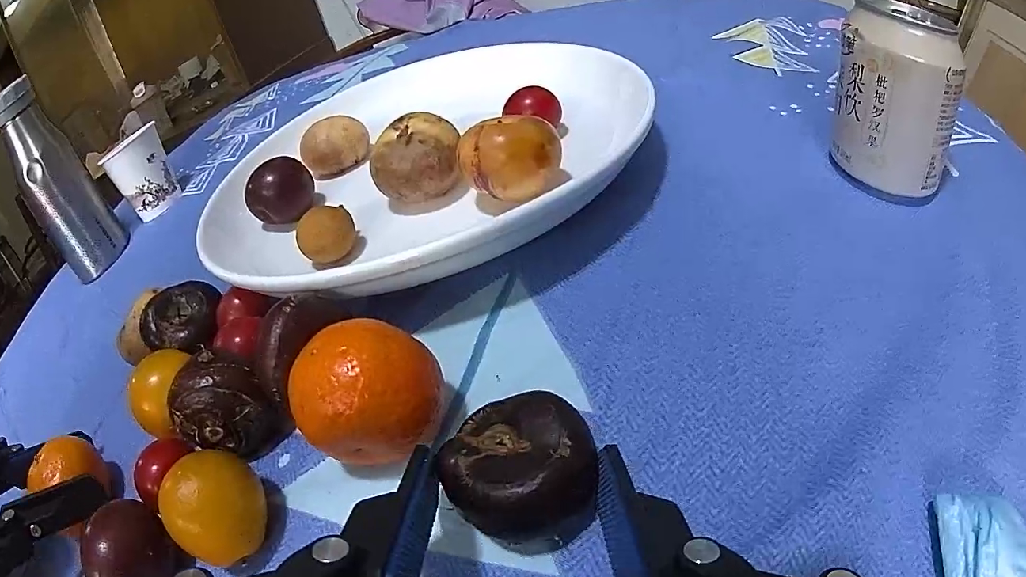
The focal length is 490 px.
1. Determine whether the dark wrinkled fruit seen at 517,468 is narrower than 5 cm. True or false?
True
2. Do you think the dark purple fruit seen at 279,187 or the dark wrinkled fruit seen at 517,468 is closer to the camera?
dark wrinkled fruit
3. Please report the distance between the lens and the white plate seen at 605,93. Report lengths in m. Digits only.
0.246
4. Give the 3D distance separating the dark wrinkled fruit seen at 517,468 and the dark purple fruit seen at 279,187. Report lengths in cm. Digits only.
20.3
